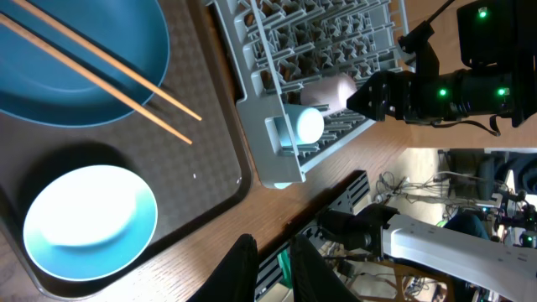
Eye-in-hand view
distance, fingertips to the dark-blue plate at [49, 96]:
320 mm
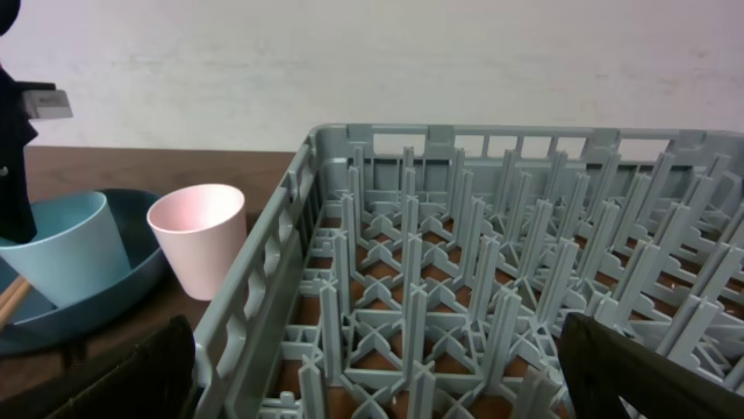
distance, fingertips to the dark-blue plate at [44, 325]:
286 mm
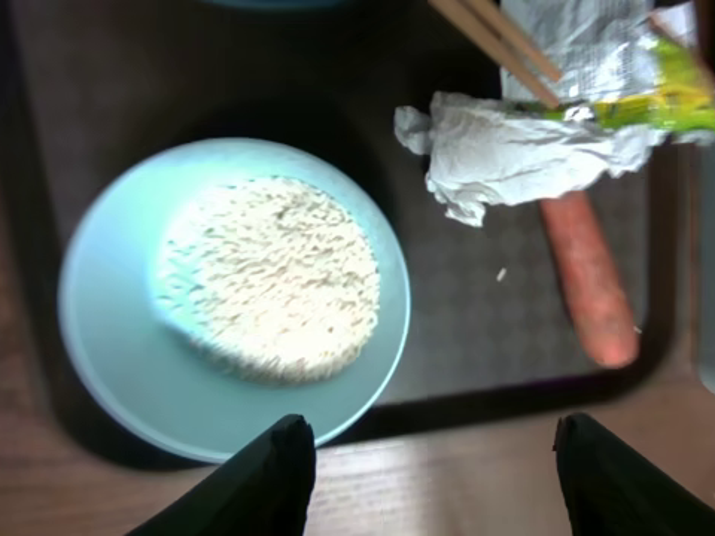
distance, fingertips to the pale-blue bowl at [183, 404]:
139 mm
